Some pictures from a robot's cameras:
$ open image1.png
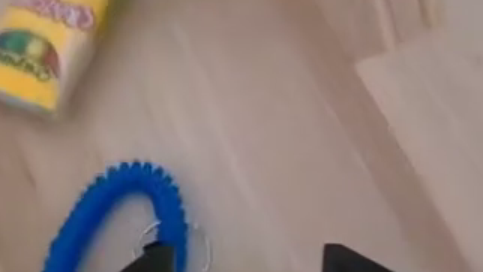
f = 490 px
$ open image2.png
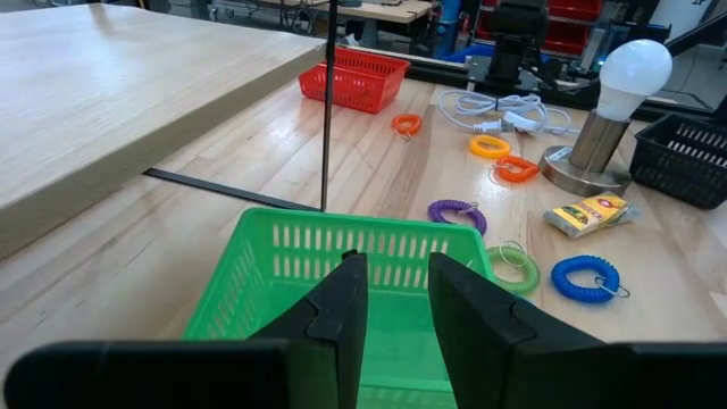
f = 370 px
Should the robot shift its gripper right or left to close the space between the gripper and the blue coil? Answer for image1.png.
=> left
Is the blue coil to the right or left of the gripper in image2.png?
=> right
